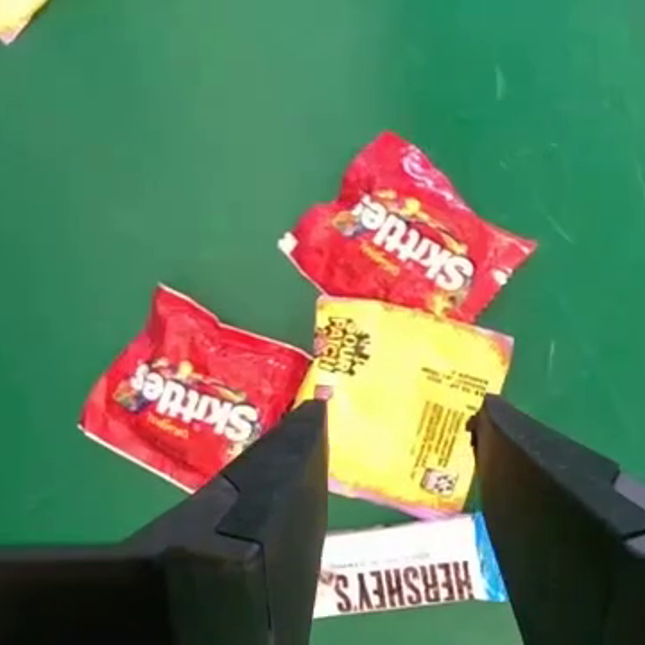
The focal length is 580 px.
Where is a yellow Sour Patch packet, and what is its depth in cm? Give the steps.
Pixel: (407, 368)
Endpoints: (366, 498), (420, 310)
Span in pixels = √((420 - 366)² + (498 - 310)²) = 196 px
Real span ≈ 7.6 cm
Distance from the camera = focal length · real span / span in pixels = 580 · 7.6 / 196 = 22.5 cm
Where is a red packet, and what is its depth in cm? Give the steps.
Pixel: (196, 387)
Endpoints: (151, 470), (230, 326)
Span in pixels = √((230 - 151)² + (470 - 326)²) = 164 px
Real span ≈ 6.8 cm
Distance from the camera = focal length · real span / span in pixels = 580 · 6.8 / 164 = 24.0 cm
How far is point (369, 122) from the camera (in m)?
0.26
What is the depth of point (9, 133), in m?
0.28
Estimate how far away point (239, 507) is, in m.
0.07
